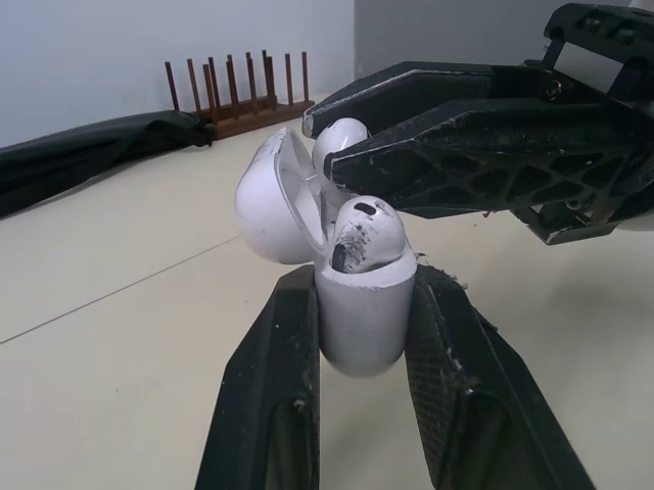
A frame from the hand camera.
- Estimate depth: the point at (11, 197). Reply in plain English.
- It's 15.6 inches away.
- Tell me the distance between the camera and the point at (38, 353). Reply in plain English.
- I'd estimate 8.2 inches.
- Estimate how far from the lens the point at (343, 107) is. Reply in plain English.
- Close to 4.2 inches.
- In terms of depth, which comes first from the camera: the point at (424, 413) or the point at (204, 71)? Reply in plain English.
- The point at (424, 413) is closer to the camera.
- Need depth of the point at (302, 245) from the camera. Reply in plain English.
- 3.1 inches from the camera.
